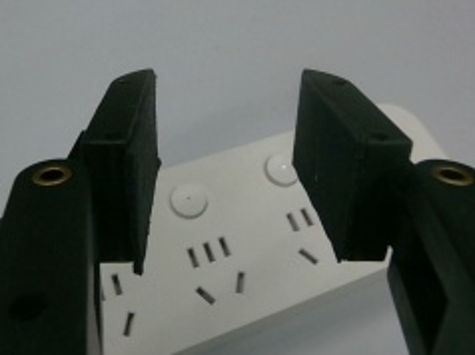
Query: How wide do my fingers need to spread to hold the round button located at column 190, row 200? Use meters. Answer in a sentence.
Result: The round button located at column 190, row 200 is approximately 0.014 m in width.
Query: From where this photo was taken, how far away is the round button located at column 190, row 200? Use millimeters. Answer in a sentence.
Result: The round button located at column 190, row 200 has a depth from the camera of 173 mm.
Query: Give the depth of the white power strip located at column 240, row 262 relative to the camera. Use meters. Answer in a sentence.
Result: The distance from the camera to the white power strip located at column 240, row 262 is 0.162 m.
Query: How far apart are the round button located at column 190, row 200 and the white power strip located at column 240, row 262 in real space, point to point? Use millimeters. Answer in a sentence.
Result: The round button located at column 190, row 200 and the white power strip located at column 240, row 262 are 30 mm apart.
